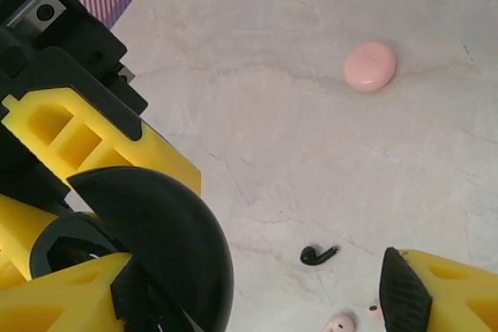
Suppose a depth-based mist overlay is applied to the picture. Which of the pink puck or the lid would be hidden more by the mist?
Answer: the pink puck
If this photo were flipped top-to-bottom, would the lid appear to the right or left of the pink puck?
Answer: left
From the camera's viewpoint, would 'go left of the pink puck' be a good hint for finding the lid?
Answer: yes
Which is safer from a crop that removes the top part of the photo, the pink puck or the lid?
Answer: the lid
